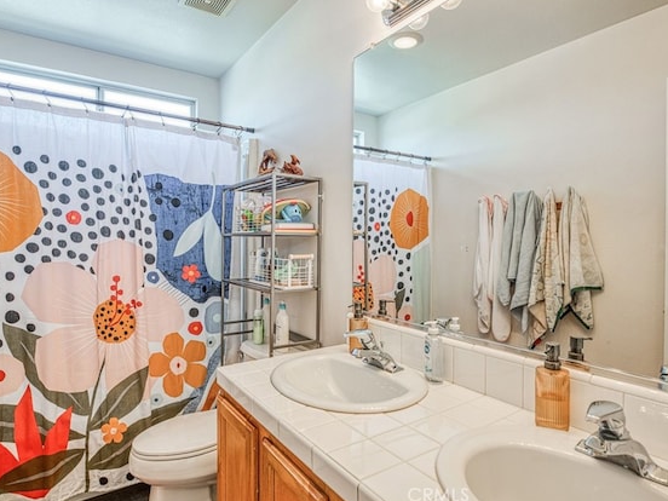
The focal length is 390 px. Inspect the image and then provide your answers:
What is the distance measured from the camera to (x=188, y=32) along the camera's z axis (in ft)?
7.41

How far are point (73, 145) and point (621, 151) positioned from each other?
2.26 meters

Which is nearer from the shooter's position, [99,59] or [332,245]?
[332,245]

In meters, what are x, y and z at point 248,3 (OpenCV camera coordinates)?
(-0.43, -1.26, 1.98)

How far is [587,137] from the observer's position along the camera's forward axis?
88cm

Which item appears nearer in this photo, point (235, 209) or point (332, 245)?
point (332, 245)

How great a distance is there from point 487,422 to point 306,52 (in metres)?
1.76

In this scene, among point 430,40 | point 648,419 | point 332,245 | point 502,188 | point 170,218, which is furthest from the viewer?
point 170,218

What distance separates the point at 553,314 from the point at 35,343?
2184 millimetres

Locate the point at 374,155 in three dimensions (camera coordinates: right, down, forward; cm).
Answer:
(16, -37, 152)

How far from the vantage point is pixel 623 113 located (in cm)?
82

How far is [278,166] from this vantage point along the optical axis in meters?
2.09

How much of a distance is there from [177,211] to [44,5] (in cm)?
122

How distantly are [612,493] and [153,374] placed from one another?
209cm

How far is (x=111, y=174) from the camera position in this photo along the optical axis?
2.06 m

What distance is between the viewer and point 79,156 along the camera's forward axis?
1982 millimetres

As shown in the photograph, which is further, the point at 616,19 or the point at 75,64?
the point at 75,64

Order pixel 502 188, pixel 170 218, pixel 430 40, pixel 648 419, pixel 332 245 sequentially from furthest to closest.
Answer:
1. pixel 170 218
2. pixel 332 245
3. pixel 430 40
4. pixel 502 188
5. pixel 648 419

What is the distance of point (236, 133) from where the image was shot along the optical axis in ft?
8.38

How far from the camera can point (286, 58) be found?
6.76ft

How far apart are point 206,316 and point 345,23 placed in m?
1.70

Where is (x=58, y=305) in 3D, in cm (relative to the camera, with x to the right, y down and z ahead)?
(-134, 27, 192)

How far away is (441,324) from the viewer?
126cm
